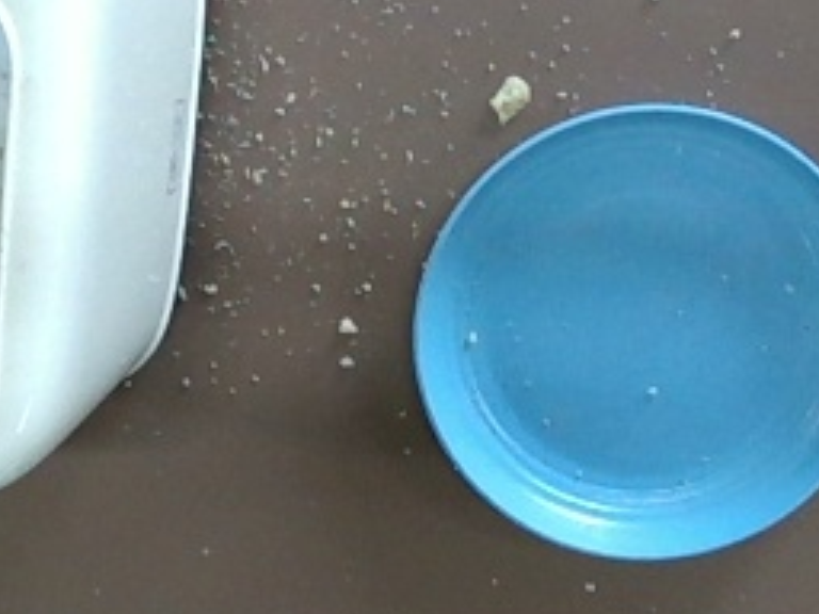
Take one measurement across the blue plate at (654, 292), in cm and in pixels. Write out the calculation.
True size ~ 19.5 cm
Edges: (649, 107), (649, 558)
Size in pixels = 558 - 107 = 451 px
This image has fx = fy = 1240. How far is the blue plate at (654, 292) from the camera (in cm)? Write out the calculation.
Depth = focal length * true size / size in pixels = 1240 * 19.5 / 451 = 53.6 cm
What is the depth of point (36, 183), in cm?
37.1
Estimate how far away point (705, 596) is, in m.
0.563
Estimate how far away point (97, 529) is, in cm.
56.1
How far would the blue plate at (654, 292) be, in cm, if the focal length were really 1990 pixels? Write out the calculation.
Depth = focal length * true size / size in pixels = 1990 * 19.5 / 451 = 86.0 cm
